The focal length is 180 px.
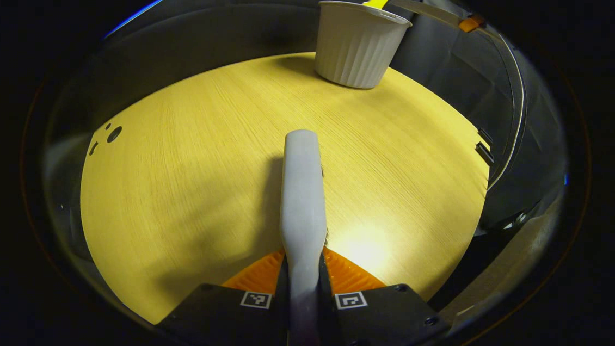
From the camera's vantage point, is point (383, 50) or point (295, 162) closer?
point (295, 162)

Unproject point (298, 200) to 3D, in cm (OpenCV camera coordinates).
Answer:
(-0.7, 2.3, 12.6)

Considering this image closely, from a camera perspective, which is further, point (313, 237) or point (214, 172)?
point (214, 172)

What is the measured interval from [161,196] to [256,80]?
31.6 cm

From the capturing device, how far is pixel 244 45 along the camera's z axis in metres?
0.299

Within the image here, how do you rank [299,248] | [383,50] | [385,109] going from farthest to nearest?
[385,109]
[383,50]
[299,248]

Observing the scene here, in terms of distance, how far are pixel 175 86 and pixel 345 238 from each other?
1.634ft

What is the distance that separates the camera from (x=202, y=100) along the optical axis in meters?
0.265

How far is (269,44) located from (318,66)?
0.546ft

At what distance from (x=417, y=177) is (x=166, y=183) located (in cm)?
36.7

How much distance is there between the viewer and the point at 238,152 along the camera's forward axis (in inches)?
8.50

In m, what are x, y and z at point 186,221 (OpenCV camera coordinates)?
(-0.137, 0.062, 0.156)

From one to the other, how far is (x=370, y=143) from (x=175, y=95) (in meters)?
0.417

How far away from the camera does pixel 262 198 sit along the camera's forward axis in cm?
18.8

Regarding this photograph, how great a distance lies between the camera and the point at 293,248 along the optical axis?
10.8 cm

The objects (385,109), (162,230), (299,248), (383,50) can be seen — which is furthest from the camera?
(385,109)

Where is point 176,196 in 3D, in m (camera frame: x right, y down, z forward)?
(-0.161, 0.032, 0.169)

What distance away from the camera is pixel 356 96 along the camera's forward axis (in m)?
0.336

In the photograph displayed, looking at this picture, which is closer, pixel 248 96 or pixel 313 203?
pixel 313 203

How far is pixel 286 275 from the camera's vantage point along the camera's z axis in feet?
0.321

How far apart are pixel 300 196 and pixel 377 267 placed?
0.140 metres

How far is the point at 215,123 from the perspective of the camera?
0.783 ft

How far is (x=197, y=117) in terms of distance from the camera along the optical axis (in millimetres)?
241
